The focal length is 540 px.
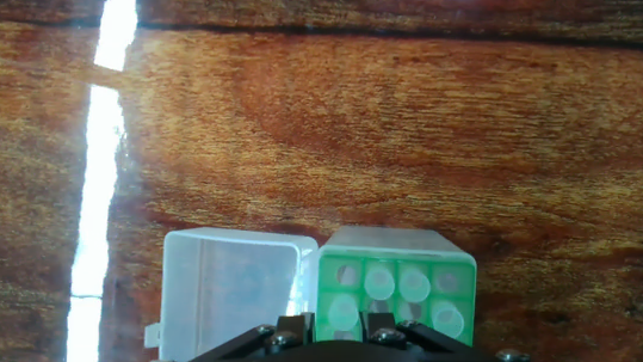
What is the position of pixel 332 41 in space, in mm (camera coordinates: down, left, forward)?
(-108, -8, 417)

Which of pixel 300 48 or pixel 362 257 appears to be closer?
pixel 362 257

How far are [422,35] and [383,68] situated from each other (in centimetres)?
3.9

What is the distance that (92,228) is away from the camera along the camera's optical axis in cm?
44.0

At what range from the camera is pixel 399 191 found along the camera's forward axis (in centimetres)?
41.7

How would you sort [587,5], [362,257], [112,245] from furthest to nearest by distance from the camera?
[112,245]
[587,5]
[362,257]

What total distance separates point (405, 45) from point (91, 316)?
0.328m

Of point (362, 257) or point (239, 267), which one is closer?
point (362, 257)

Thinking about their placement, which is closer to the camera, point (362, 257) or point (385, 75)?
point (362, 257)

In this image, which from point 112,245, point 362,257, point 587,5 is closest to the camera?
point 362,257

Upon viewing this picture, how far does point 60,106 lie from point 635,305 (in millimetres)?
472

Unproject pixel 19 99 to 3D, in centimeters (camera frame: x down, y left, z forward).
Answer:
(-6.5, 24.0, 44.2)

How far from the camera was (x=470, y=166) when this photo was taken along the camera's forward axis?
1.347ft

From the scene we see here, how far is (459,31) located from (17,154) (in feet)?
1.190

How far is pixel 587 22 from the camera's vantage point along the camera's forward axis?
0.399 meters

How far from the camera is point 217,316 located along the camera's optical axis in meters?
0.430

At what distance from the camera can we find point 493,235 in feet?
1.348

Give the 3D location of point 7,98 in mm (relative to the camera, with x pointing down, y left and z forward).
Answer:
(-66, 250, 443)

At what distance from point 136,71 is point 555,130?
0.328 m

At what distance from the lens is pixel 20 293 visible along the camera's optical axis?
448 millimetres

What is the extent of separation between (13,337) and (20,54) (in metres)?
0.227

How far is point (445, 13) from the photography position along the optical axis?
40.8 cm

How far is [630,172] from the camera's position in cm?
39.9
